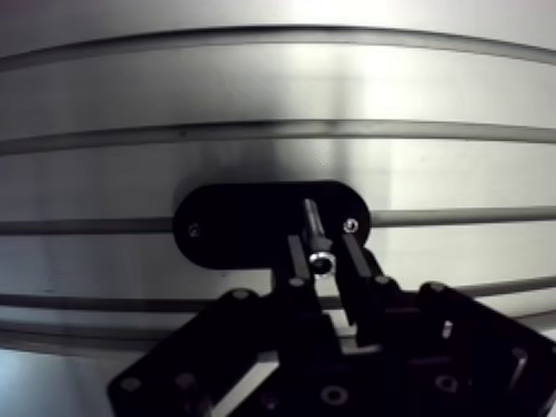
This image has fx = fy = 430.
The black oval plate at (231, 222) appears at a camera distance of 218 mm.
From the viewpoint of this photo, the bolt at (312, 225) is 192 mm away.
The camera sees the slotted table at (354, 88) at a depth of 214 mm.
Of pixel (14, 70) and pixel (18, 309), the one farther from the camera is pixel (18, 309).
